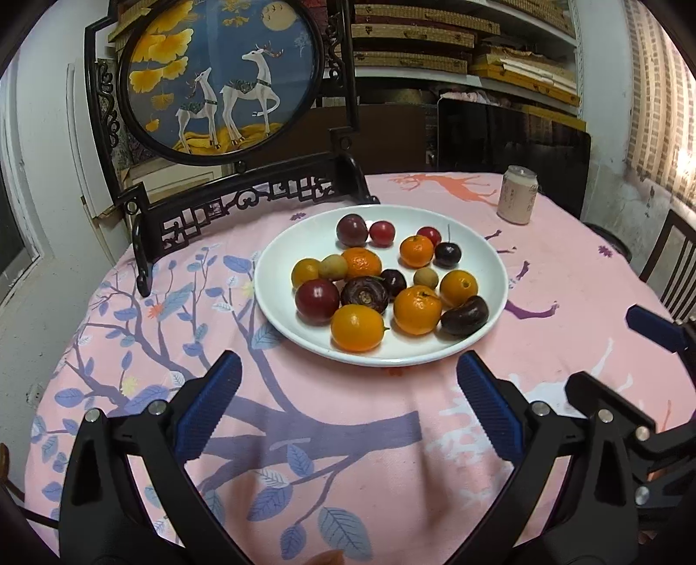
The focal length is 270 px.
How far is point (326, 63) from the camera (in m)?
0.32
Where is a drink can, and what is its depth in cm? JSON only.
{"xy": [520, 185], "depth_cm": 34.4}
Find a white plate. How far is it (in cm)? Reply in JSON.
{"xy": [312, 238], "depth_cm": 33.3}
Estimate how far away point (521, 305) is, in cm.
24.2
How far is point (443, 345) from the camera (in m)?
0.20
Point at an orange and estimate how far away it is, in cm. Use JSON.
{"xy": [416, 304], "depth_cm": 20.1}
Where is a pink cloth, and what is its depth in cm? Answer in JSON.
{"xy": [380, 466], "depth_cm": 14.0}
